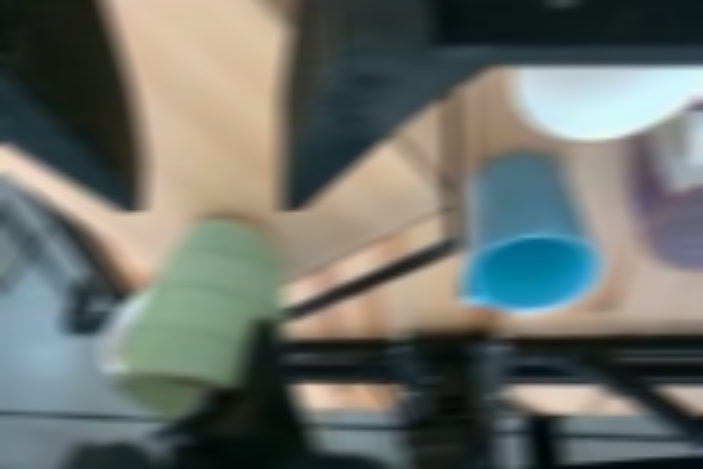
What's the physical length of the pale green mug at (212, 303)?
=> 0.123 m.
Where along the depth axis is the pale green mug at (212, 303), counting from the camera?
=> 0.313 m.
